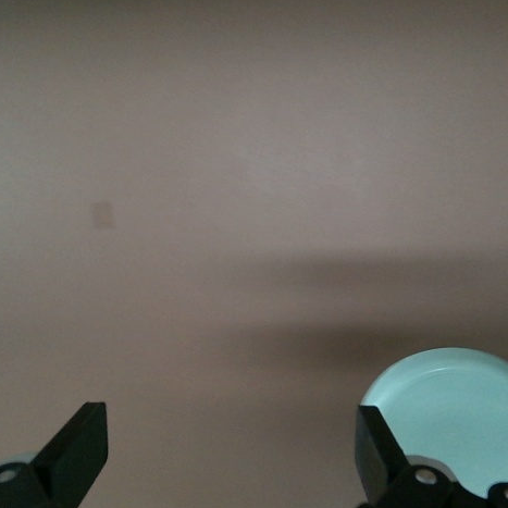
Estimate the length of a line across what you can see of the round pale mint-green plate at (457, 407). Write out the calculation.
Actual span: about 11.1 cm
Opposite edges: (441, 462), (499, 359)
Span in the image = sqrt((499 - 441)^2 + (462 - 359)^2) = 118 px
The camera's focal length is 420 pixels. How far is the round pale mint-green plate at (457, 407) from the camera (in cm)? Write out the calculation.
Depth = focal length * actual span / span in the image = 420 * 11.1 / 118 = 39.5 cm
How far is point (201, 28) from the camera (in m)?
0.408
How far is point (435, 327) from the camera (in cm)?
40.6
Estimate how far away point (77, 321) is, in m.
0.478
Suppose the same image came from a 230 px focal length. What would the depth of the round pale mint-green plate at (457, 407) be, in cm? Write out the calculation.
Depth = focal length * actual span / span in the image = 230 * 11.1 / 118 = 21.6 cm
